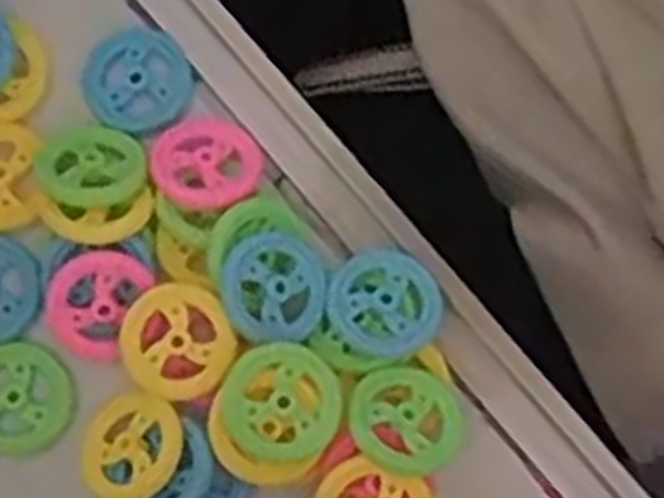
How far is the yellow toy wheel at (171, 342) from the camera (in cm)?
30.0
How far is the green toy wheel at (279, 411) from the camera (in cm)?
29.1
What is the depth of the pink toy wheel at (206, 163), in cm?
31.3
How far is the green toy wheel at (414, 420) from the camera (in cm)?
29.5
